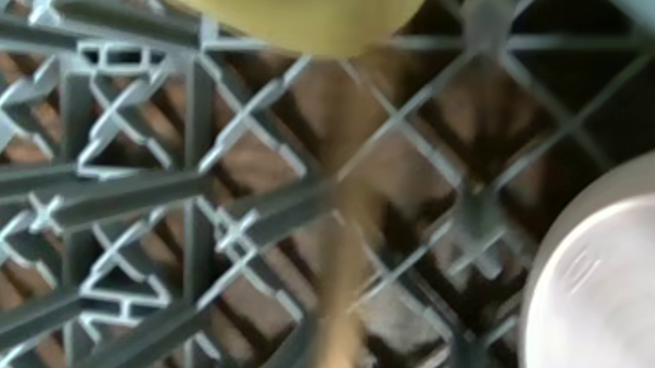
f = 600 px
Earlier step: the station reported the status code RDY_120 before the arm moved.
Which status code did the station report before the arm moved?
The station reported the status code RDY_120.
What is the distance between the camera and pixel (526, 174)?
19.8 centimetres
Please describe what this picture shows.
The picture shows a close view of a grey plastic lattice with a whitish rounded object at the right, part of a yellow object at the top, and a blurry tan strip running down the middle.
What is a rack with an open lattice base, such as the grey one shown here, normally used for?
Such a rack is normally used for holding items, such as dishes, while letting water drain through.
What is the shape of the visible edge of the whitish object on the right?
The visible edge of the whitish object is curved, like part of a circle.
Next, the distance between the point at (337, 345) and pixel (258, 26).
14.2 centimetres
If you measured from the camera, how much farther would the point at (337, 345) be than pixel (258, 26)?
11.4 centimetres
